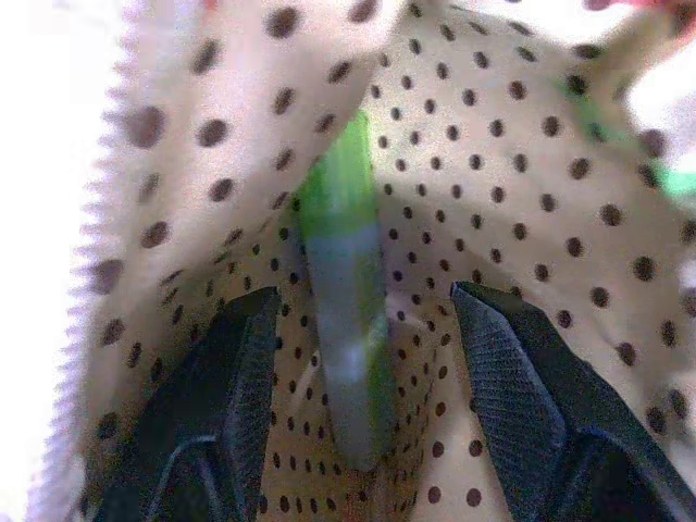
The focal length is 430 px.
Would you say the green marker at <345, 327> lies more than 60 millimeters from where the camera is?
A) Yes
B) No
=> A
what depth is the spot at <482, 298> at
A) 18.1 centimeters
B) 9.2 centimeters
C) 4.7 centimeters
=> B
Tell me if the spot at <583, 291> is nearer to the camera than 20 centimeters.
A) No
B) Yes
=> B
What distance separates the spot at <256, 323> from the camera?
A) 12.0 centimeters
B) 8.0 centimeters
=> B
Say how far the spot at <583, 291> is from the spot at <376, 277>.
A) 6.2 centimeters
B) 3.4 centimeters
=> A
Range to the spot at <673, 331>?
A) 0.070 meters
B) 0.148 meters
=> A
